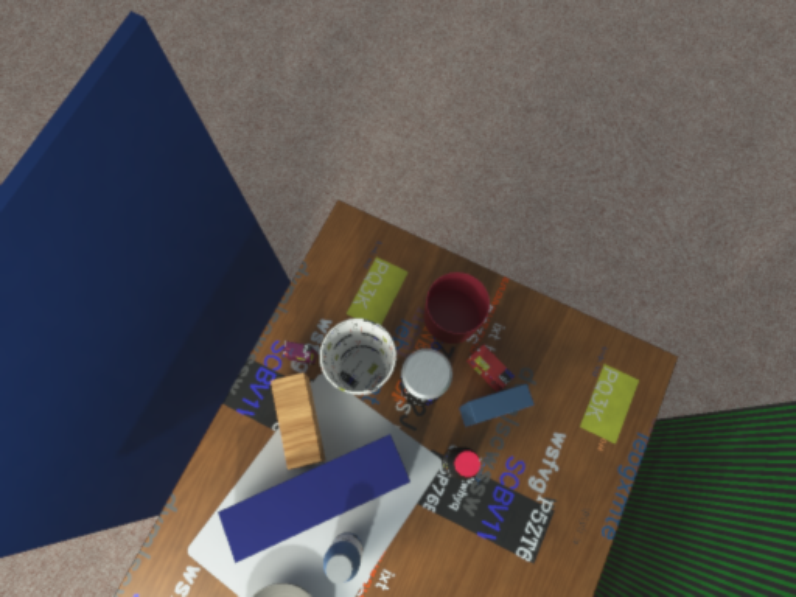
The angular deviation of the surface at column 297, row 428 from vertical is 90°.
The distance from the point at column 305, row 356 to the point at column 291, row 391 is 5.1 centimetres.
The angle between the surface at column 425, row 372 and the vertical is 90°.
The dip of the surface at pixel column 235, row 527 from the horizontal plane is 0°.
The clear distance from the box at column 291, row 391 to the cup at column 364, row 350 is 4.0 centimetres.
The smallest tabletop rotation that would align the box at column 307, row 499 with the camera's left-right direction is 24°.
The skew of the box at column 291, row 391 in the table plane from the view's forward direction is 18°.
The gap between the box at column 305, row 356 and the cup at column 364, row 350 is 3.2 centimetres.
